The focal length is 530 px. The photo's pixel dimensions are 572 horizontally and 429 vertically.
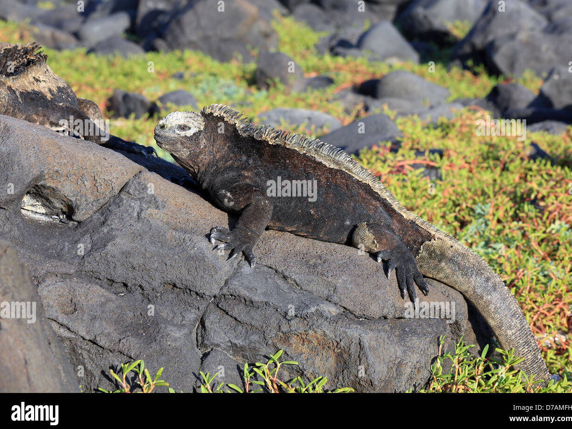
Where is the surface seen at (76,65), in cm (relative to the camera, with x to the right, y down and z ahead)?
(-457, -325, 1169)

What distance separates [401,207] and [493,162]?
3.34 meters

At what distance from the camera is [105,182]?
3.57m

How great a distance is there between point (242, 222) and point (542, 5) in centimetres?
1615

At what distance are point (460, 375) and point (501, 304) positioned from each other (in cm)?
61

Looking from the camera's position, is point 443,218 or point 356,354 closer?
point 356,354

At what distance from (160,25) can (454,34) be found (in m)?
8.27

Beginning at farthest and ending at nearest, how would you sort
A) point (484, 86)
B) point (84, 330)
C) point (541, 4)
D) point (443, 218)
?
point (541, 4)
point (484, 86)
point (443, 218)
point (84, 330)

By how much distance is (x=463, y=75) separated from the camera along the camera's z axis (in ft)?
42.1

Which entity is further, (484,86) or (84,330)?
(484,86)

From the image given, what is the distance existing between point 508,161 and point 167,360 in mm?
5176

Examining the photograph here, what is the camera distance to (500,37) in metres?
12.6

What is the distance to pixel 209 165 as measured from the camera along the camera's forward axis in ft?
12.5

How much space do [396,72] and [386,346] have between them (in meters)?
8.71

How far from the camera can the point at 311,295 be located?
337 centimetres

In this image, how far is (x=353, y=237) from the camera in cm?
374

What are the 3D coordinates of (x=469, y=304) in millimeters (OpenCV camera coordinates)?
(1343, 656, 3892)

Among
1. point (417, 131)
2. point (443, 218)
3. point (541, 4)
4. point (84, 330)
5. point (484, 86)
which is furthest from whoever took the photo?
point (541, 4)

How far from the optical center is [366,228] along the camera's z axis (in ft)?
12.1

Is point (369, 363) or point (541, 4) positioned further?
point (541, 4)

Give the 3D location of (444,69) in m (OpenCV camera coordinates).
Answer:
(3.96, -3.63, 13.32)

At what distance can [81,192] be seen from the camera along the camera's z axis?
3.48 metres

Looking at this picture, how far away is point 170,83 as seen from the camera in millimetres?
10829
